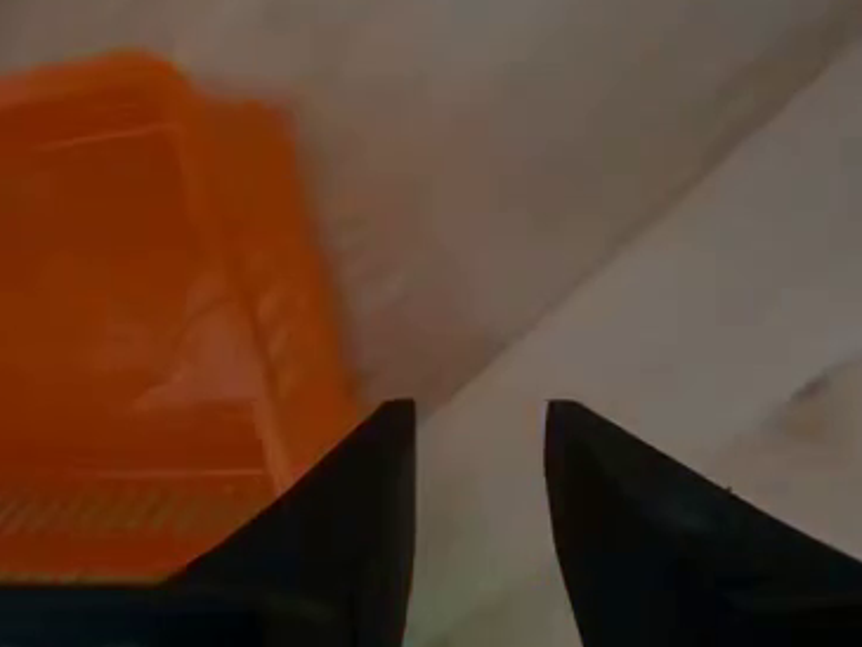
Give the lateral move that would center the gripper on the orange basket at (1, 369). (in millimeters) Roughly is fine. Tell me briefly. 123 millimetres left.
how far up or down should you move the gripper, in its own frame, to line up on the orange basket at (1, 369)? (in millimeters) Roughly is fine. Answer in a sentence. Go 31 millimetres down.
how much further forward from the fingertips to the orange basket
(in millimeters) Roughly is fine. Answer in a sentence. That'd be 91 millimetres.
